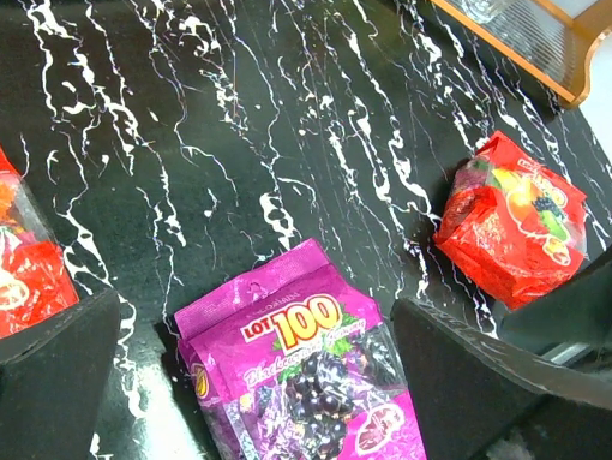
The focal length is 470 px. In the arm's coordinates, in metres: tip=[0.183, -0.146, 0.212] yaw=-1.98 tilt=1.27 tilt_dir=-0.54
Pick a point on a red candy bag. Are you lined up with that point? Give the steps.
Red candy bag: at (510, 231)
Where the gripper would land if it went straight down: (144, 368)
Offset right in the image ≈ 0.321 m
Offset up in the image ≈ 0.137 m
Image right, in the arm's axes = (cos(yaw), sin(yaw)) = (cos(-1.98), sin(-1.98)) = (-0.398, -0.917)
Image up, in the arm's axes = (-sin(yaw), cos(yaw)) = (0.917, -0.398)
Move = offset right × image right + offset up × image up = 0.321 × (-0.398, -0.917) + 0.137 × (0.917, -0.398) = (-0.002, -0.349) m
Goal = tip + move = (0.183, -0.146) + (-0.002, -0.349) = (0.181, -0.495) m
Length of the move = √((-0.002)² + (-0.349)²) = 0.349 m
Lined up (within 0.02 m)? 0.349 ≥ 0.02, so no
